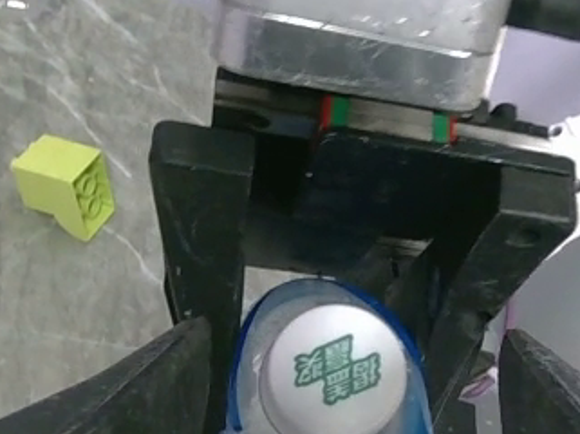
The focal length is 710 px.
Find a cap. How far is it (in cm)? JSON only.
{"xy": [335, 371], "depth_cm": 14.5}
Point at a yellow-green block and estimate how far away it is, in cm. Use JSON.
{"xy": [62, 176], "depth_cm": 39.1}
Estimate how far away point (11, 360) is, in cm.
36.8
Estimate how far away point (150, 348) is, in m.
0.127
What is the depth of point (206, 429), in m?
0.189
